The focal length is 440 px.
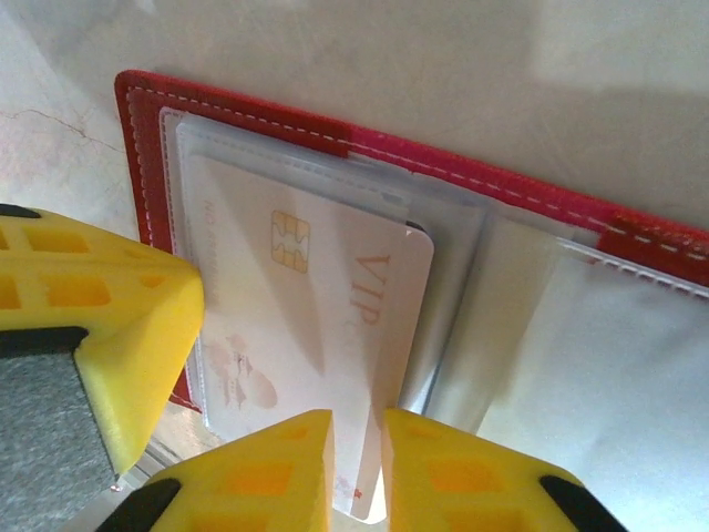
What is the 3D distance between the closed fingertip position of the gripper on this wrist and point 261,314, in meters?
0.03

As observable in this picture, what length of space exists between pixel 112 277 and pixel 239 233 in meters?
0.03

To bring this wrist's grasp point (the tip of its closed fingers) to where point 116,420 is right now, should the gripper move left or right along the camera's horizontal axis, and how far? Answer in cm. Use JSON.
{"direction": "left", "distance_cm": 4.2}

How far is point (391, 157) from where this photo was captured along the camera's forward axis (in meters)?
0.07

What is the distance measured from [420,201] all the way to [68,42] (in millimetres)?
99

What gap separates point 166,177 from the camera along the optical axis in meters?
0.10

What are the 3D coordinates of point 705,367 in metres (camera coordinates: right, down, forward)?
(0.052, 0.015, 0.063)

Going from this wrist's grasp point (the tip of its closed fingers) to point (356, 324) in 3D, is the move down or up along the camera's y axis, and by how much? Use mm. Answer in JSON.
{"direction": "up", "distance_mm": 24}

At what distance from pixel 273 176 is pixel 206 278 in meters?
0.03

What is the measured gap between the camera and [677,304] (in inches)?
2.43

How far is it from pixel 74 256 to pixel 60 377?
3.0 centimetres

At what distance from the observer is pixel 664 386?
2.64 inches

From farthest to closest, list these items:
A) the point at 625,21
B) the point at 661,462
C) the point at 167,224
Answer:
1. the point at 167,224
2. the point at 661,462
3. the point at 625,21

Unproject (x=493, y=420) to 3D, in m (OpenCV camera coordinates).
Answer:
(0.028, 0.030, 0.085)

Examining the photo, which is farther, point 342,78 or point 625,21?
point 342,78

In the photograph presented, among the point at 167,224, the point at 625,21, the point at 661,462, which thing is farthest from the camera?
the point at 167,224

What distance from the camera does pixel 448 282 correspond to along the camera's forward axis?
7.4cm

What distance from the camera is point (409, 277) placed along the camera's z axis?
0.243ft

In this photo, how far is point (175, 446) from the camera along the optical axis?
0.651 ft

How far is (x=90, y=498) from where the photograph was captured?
8.0 centimetres

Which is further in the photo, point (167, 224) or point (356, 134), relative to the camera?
point (167, 224)

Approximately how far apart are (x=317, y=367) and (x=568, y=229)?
0.06 meters

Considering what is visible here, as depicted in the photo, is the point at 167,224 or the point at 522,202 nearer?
the point at 522,202

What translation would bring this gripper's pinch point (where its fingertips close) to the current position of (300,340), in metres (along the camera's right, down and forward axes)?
(-0.012, -0.019, 0.001)

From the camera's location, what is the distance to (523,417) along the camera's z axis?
0.08m

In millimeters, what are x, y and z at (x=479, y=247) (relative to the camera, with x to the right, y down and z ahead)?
(21, -3, 70)

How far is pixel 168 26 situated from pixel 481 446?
0.324 feet
